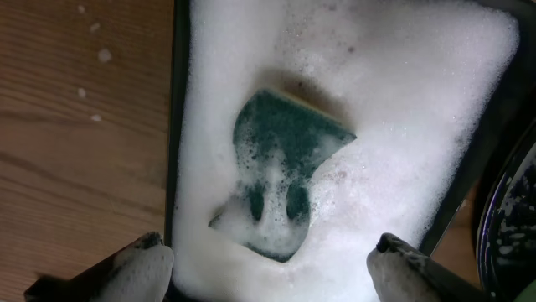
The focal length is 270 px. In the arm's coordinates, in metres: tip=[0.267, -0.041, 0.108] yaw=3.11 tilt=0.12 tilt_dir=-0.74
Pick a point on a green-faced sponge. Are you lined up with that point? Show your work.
Green-faced sponge: at (280, 181)
Where the gripper would land: (281, 151)
Offset right in the picture: about 0.000 m
Offset up in the picture: about -0.022 m
Picture right, in the arm's axes = (cos(yaw), sin(yaw)) = (cos(3.11), sin(3.11)) = (-1.000, 0.032)
Picture up, in the arm's axes = (-sin(yaw), cos(yaw)) = (-0.032, -1.000)
Move = offset right * picture right + offset up * picture up = 0.000 * (-1.000, 0.032) + (-0.022) * (-0.032, -1.000) = (0.001, 0.022) m
Goal = tip + move = (0.267, -0.041) + (0.001, 0.022) = (0.268, -0.019) m
Length of the move = sqrt(0.001^2 + 0.022^2) = 0.022 m
Lined up (within 0.02 m)? 0.022 >= 0.02, so no
